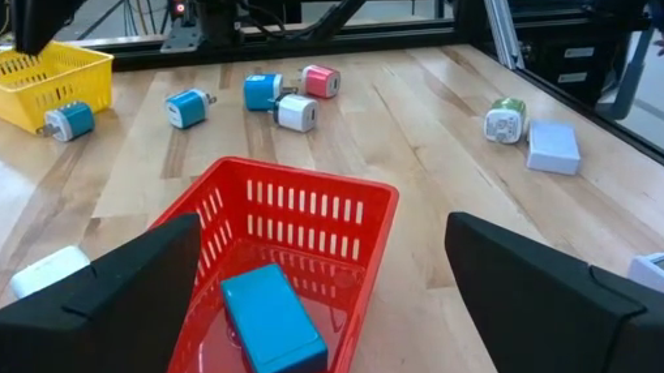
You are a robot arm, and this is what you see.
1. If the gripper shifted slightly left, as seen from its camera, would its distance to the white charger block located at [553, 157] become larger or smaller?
larger
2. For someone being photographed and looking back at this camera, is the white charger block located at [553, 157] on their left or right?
left
